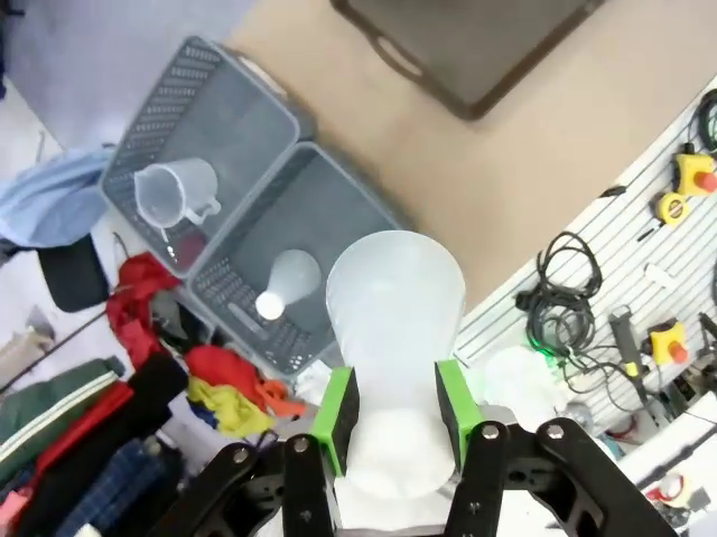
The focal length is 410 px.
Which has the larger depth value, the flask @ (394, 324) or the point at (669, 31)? the point at (669, 31)
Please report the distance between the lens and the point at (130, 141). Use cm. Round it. around 54 centimetres
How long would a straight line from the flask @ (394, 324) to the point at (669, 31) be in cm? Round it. around 67 centimetres
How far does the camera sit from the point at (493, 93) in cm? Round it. around 51 centimetres
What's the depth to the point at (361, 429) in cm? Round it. around 13 centimetres
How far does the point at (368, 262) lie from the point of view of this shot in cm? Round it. around 21 centimetres
